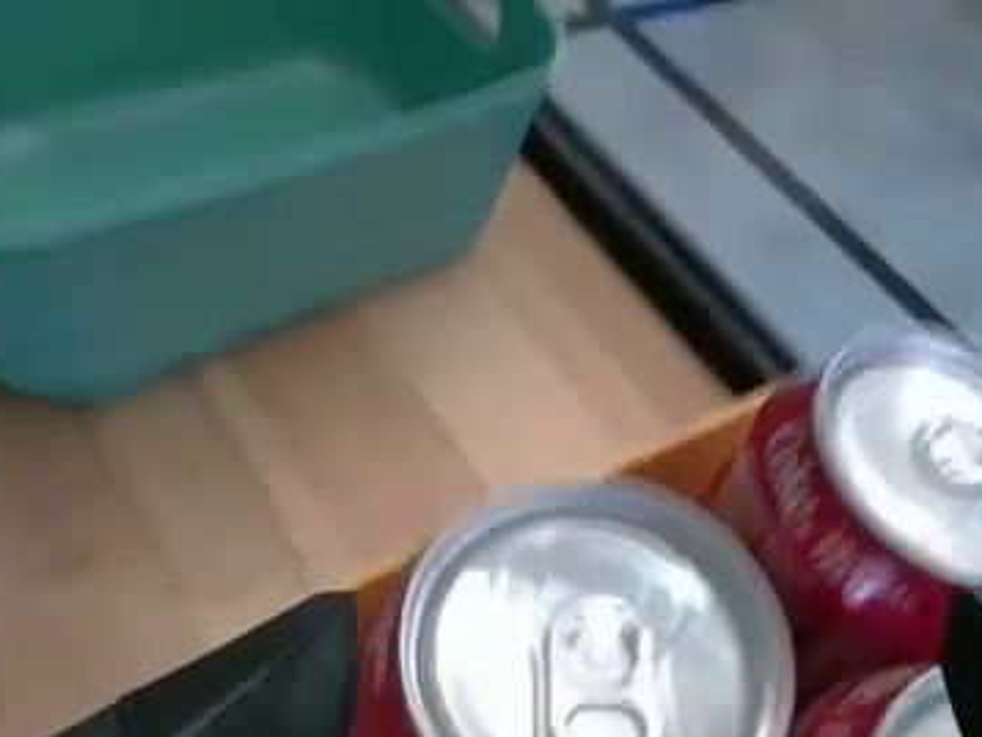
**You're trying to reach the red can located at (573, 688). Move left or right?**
left

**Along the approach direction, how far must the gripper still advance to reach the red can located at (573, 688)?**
0.8 cm

